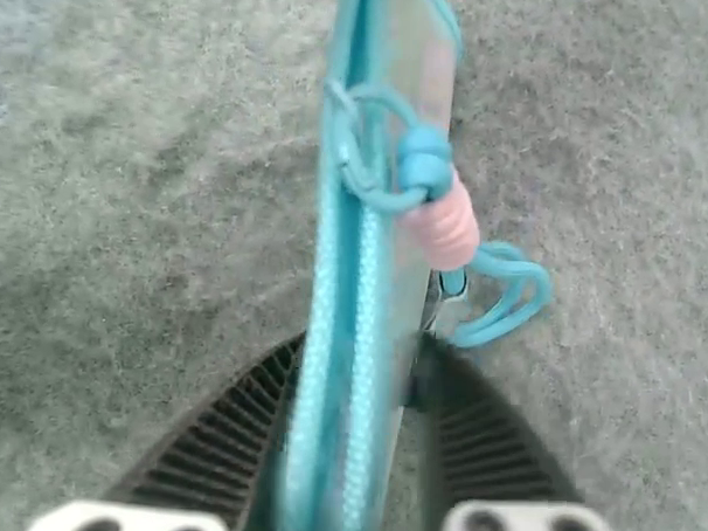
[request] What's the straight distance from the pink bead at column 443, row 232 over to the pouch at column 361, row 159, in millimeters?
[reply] About 26 mm apart.
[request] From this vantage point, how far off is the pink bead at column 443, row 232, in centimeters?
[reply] Roughly 12.1 cm.
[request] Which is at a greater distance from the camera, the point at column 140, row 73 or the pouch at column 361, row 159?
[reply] The point at column 140, row 73 lies farther out.
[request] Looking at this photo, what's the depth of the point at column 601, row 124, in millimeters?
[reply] Somewhere near 259 mm.
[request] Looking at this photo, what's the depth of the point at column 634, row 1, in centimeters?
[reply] I'd say 29.0 cm.
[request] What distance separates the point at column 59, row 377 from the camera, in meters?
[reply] 0.182 m or so.
